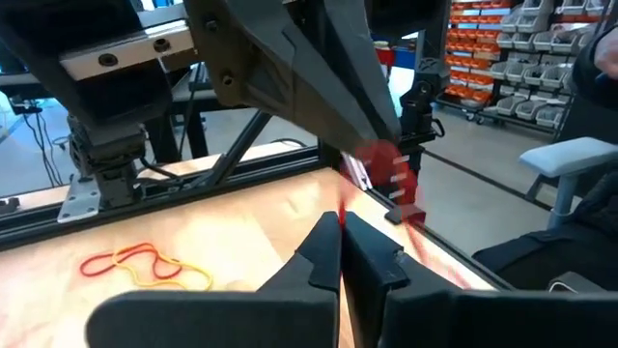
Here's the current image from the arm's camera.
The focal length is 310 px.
The depth of pixel x=530, y=107 is 9.2 feet.
The z-distance from the camera to pixel x=492, y=233 is 5.5 feet.
The range from the camera to pixel x=451, y=104 is 11.4 feet.
Relative to the camera, pixel x=256, y=319 sits at a depth of 0.1 feet.
Between pixel x=451, y=104 and pixel x=530, y=107, the distance is 2.7 feet.
